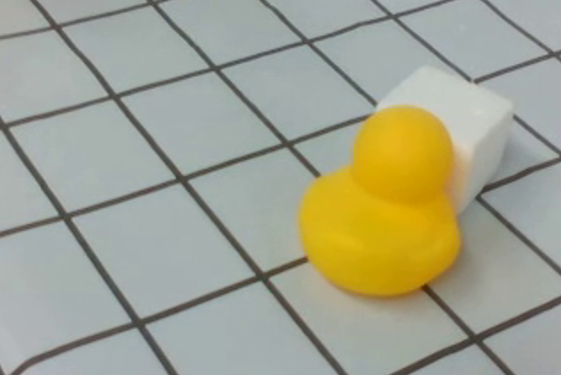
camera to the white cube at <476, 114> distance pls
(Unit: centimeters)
about 31.8cm
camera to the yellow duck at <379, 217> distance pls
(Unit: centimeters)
about 29.4cm
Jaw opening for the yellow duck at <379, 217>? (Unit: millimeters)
about 41mm
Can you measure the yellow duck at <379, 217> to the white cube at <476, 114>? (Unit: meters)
about 0.051m
